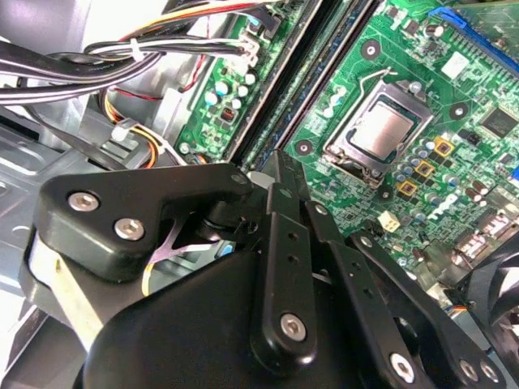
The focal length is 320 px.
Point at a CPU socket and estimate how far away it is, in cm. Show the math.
Position in the image: (371, 137)
Edge pixels: (345, 171), (408, 93)
Size in the image = sqrt((408 - 345)^2 + (171 - 93)^2) = 100 px
Physical size: about 6.6 cm
Depth = focal length * physical size / size in the image = 320 * 6.6 / 100 = 21.1 cm
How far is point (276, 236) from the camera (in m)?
0.091
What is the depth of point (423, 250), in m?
0.270
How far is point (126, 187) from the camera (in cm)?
8.6
